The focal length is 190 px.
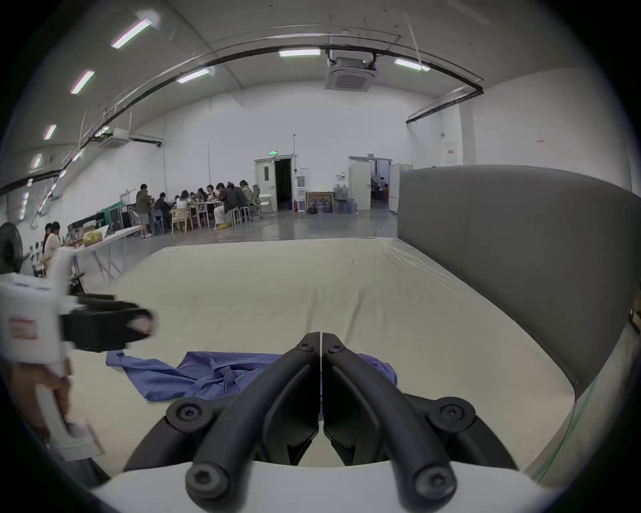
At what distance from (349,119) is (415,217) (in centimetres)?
707.4

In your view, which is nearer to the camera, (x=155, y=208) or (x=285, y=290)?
(x=285, y=290)

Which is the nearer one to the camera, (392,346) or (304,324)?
(392,346)

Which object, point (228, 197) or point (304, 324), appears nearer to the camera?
point (304, 324)

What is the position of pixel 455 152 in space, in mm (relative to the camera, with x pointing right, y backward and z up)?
(5457, -5605, 4215)

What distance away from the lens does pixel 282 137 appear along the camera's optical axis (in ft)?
20.263

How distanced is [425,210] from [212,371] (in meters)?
1.189

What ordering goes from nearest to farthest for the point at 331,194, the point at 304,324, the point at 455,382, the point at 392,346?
the point at 455,382 → the point at 392,346 → the point at 304,324 → the point at 331,194

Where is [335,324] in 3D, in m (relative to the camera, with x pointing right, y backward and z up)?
(0.042, -0.514, -0.191)

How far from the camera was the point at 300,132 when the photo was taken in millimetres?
6154

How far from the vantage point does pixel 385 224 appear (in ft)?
16.359

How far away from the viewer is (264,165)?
653.6 cm

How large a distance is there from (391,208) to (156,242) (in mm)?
7886

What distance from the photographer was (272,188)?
22.522 ft

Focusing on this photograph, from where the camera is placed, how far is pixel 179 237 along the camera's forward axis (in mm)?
4009

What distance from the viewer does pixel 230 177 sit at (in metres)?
6.529

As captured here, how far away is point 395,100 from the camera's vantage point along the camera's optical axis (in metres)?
5.666

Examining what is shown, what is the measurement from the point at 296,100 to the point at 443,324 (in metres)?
8.160

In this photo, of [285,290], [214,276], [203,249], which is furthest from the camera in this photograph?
[203,249]

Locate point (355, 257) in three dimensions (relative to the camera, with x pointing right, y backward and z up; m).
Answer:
(0.189, -1.012, -0.001)

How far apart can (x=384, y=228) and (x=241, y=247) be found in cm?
391.2

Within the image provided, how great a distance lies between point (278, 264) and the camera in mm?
940

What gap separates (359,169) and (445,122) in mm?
4655
